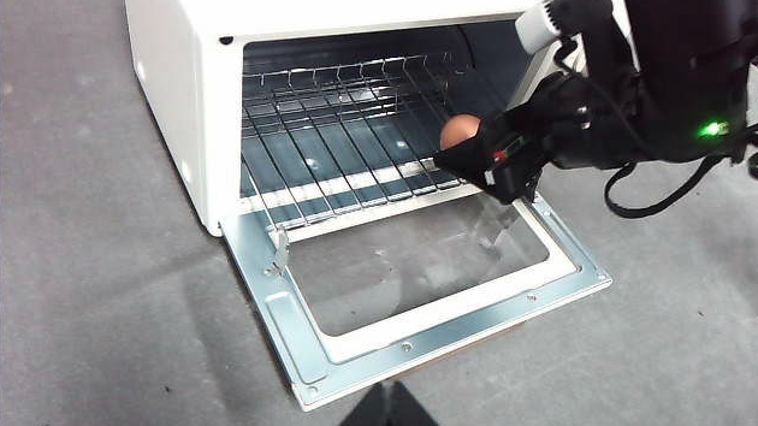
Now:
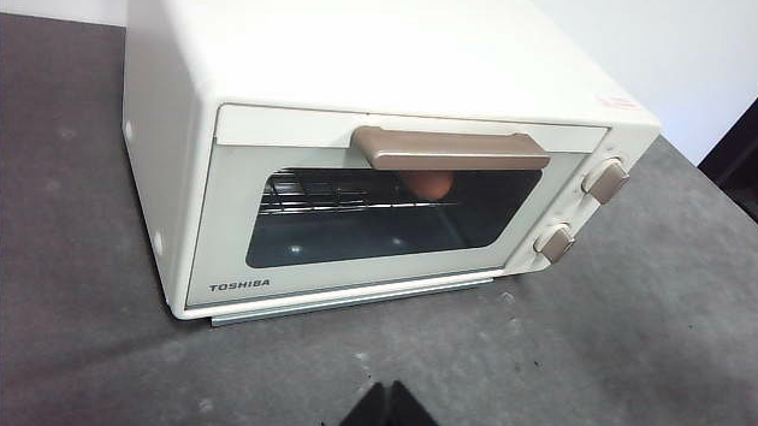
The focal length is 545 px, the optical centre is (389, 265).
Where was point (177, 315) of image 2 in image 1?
[214, 233]
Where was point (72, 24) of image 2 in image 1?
out of view
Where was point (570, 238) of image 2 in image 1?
hidden
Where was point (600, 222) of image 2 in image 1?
hidden
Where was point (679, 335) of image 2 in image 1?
[685, 203]
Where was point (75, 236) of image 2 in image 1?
[113, 175]
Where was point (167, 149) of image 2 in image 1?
[179, 84]
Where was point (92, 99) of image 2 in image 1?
[101, 43]
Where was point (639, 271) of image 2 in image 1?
hidden
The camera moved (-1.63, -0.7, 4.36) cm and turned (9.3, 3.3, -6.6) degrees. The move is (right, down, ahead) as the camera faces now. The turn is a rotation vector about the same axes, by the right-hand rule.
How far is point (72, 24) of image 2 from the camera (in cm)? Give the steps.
In image 1: out of view, so can't triangulate
Estimated depth ≈ 60.0 cm
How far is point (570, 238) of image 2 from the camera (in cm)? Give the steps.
In image 1: hidden, so can't triangulate
Estimated depth ≈ 49.4 cm
